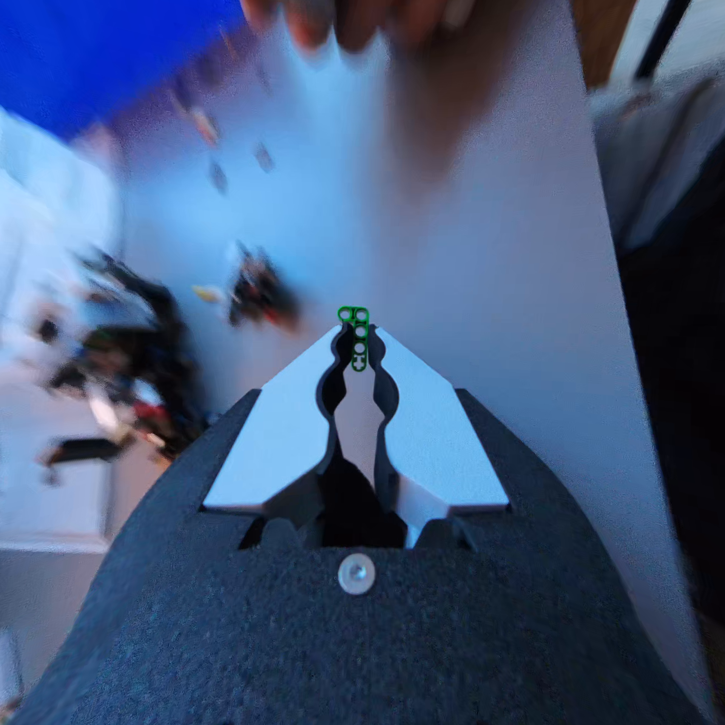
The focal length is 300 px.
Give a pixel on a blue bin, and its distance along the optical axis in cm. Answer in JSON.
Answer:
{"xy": [97, 51], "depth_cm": 26.8}

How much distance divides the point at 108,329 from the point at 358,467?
17.1 centimetres

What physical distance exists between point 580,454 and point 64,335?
27.9cm

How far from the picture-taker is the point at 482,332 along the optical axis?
6.11 inches

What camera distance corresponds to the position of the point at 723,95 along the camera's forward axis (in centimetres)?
23.9

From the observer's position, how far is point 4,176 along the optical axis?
390 mm

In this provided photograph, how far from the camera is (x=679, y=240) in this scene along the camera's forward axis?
0.196 metres

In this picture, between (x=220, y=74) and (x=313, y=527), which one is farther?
(x=220, y=74)

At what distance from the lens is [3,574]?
0.889 ft

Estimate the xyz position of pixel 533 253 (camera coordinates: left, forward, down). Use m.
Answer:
(-0.085, 0.152, -0.054)

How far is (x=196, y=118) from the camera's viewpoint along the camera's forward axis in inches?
10.30

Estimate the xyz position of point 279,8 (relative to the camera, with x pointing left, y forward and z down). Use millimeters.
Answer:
(34, 124, -144)

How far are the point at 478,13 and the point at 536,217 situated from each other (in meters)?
0.137

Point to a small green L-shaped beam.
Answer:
[360,347]

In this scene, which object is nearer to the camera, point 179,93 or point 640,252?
point 640,252

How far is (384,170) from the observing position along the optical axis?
18.9 centimetres

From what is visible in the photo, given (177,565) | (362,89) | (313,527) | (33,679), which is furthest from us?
(33,679)

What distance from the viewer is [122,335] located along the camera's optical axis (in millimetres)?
193

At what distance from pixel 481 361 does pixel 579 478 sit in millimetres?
65
